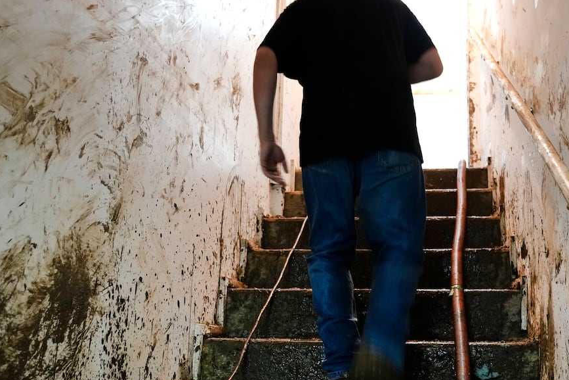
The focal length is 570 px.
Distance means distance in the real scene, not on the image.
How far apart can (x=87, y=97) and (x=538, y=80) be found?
4.71ft

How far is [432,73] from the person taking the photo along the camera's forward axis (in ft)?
6.18

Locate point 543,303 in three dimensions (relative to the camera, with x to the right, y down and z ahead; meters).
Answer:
(0.84, 0.37, 1.73)

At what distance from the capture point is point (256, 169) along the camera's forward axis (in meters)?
2.99

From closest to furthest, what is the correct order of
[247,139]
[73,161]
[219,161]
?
[73,161], [219,161], [247,139]

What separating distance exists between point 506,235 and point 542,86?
2.84 feet

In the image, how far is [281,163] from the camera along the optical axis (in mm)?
1842

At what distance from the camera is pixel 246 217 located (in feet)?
9.08

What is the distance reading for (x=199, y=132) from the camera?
2175mm

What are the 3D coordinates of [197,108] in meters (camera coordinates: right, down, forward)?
(-0.31, -0.29, 2.16)

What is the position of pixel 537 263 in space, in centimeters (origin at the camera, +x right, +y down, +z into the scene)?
(87, 25, 185)

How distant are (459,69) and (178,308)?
14.1 ft

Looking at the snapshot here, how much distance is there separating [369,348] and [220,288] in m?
0.97

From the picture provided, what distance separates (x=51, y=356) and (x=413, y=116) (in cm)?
119

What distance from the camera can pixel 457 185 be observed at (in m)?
2.93

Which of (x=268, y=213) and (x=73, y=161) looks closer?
(x=73, y=161)

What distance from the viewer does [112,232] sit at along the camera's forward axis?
1516mm

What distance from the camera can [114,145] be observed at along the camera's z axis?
155cm

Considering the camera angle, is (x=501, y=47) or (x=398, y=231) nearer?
(x=398, y=231)

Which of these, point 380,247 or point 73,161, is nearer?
point 73,161

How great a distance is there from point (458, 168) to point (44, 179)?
227 cm

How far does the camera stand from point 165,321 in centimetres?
179

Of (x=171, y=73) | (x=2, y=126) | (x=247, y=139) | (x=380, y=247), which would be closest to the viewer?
(x=2, y=126)
